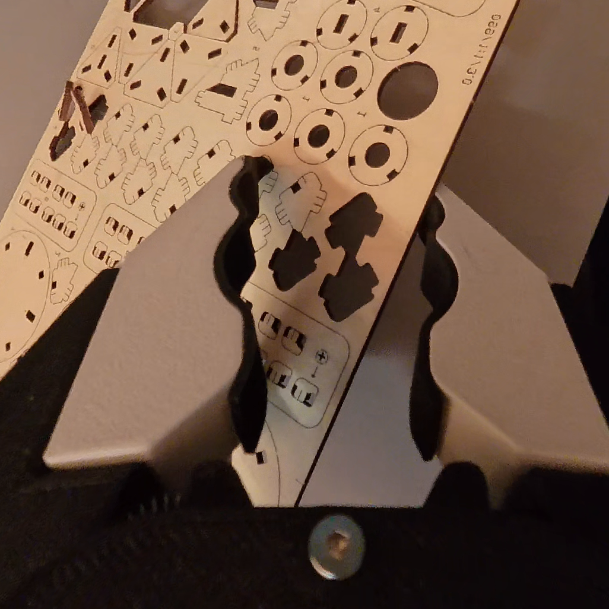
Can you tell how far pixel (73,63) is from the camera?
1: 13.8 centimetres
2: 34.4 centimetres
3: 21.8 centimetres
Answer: 3: 21.8 centimetres
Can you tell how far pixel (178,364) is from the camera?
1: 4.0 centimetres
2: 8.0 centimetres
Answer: 2: 8.0 centimetres
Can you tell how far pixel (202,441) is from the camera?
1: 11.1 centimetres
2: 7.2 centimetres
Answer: 2: 7.2 centimetres
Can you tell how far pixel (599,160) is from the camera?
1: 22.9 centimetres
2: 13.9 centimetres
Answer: 1: 22.9 centimetres
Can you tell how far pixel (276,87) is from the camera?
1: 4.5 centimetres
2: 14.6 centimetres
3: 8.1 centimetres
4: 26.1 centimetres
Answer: 2: 14.6 centimetres
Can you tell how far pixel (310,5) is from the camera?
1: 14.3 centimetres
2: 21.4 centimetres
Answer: 1: 14.3 centimetres
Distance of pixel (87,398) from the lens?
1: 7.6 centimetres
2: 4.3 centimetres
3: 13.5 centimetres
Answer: 1: 7.6 centimetres
